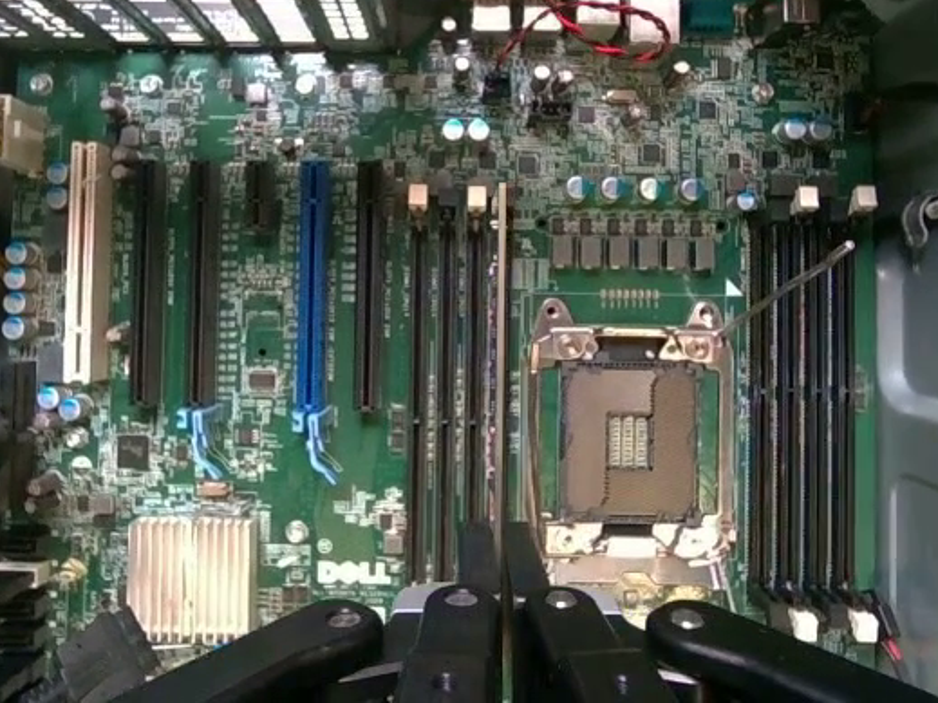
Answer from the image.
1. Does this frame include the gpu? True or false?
False.
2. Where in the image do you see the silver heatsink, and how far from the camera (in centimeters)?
column 190, row 575, 25.5 centimetres
